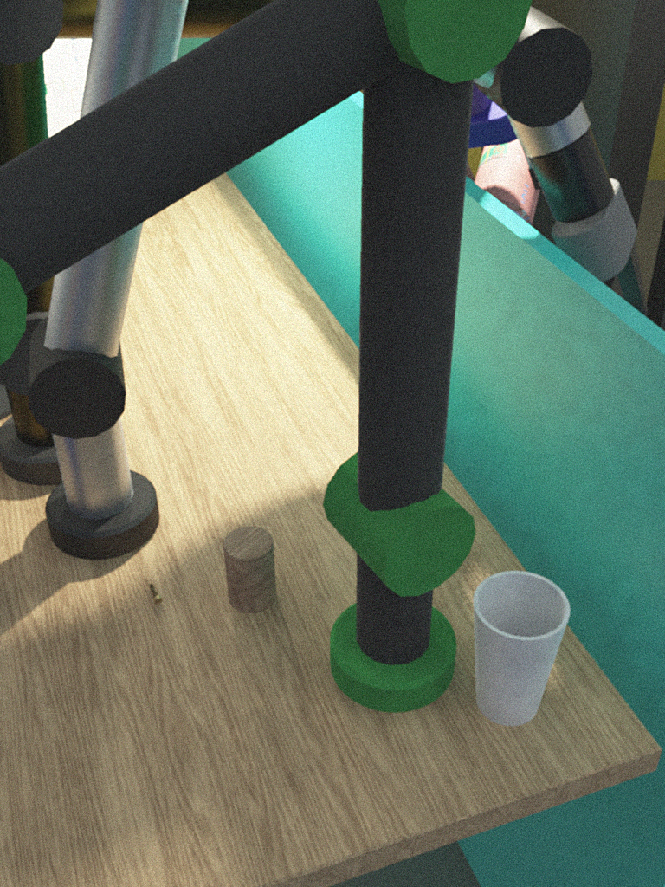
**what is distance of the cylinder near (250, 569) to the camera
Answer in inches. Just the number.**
33.2

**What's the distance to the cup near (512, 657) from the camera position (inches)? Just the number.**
28.3

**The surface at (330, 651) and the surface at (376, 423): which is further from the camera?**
surface at (330, 651)

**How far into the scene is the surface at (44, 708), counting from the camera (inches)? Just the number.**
31.3

